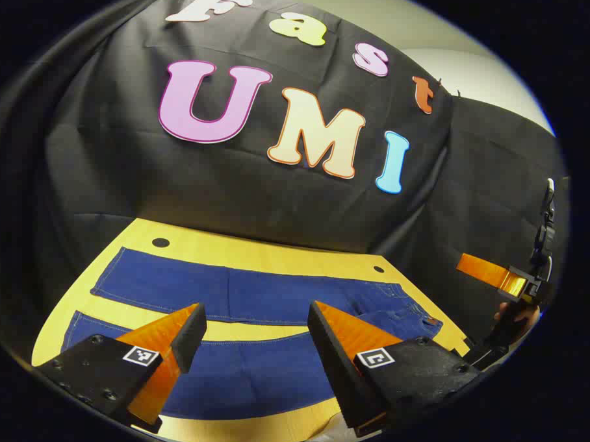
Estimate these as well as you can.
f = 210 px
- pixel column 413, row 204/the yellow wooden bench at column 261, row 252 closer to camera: The yellow wooden bench at column 261, row 252.
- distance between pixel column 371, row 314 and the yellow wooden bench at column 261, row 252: 37 cm.
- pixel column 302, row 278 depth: 52 cm.
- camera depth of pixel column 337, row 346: 9 cm.
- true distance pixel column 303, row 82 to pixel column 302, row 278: 59 cm.
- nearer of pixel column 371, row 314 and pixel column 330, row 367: Pixel column 330, row 367.
